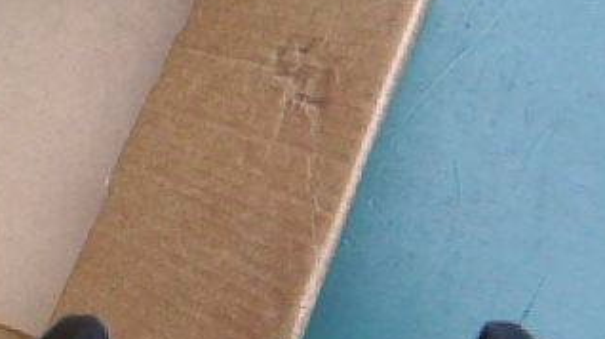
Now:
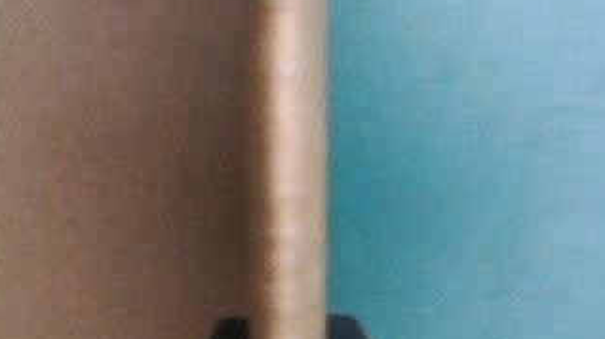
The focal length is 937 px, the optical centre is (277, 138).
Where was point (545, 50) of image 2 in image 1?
[600, 71]
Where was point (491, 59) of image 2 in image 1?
[572, 73]
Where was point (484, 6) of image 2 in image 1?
[569, 46]
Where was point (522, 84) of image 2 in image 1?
[587, 88]
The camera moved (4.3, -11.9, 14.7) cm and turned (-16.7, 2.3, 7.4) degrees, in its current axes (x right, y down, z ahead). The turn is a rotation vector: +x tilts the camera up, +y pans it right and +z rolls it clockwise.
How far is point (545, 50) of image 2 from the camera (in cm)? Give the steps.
Same point in image 1: (600, 71)
Lens distortion: small
With the camera's turn undone = (600, 71) rotated by (16.7, -2.3, -7.4) degrees = (550, -257)
Parallax in y = -257 − 50 = -307 px
Pixels from centre = -257 − 138 = -395 px
Depth = (focal length × move down − pixels from centre × move ahead) / parallax = (937 × (-11.9) − (-395) × 14.7) / (-307) = (-11150.3 − (-5806.5)) / (-307) = -5343.8 / (-307) = 17.4 cm
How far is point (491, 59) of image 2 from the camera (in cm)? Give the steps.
Same point in image 1: (572, 73)
Lens distortion: small
With the camera's turn undone = (572, 73) rotated by (16.7, -2.3, -7.4) degrees = (521, -251)
Parallax in y = -251 − 59 = -310 px
Pixels from centre = -251 − 138 = -389 px
Depth = (focal length × move down − pixels from centre × move ahead) / parallax = (937 × (-11.9) − (-389) × 14.7) / (-310) = (-11150.3 − (-5718.3)) / (-310) = -5432 / (-310) = 17.5 cm
